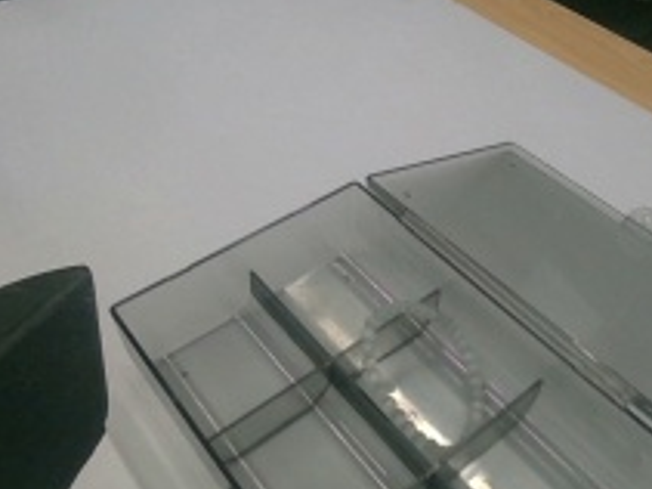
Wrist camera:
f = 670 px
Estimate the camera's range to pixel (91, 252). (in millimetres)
Roughly 342 mm from the viewpoint.
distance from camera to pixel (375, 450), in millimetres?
263 mm, roughly.
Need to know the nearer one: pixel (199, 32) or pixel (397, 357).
Pixel (397, 357), by the look of it.
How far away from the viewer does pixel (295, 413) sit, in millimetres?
I'd say 275 mm.
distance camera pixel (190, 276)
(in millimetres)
276 mm, roughly.
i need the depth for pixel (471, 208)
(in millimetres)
Looks like 363 mm.
